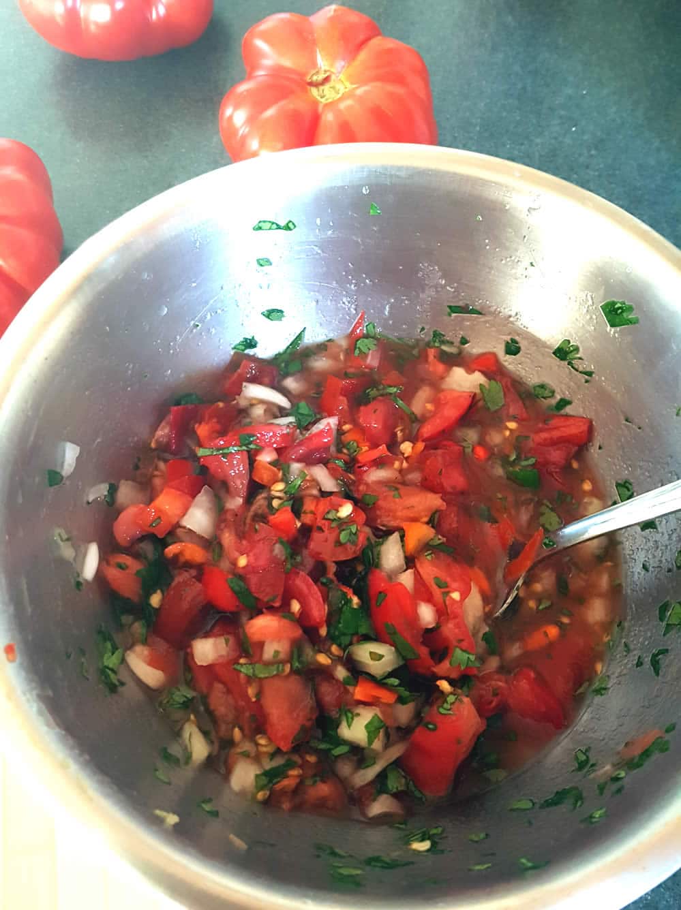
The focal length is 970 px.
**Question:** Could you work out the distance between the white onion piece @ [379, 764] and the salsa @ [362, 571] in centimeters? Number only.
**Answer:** 4.8

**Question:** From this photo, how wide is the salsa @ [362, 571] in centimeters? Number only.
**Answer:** 12.9

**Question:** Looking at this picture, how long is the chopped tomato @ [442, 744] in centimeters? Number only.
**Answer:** 2.4

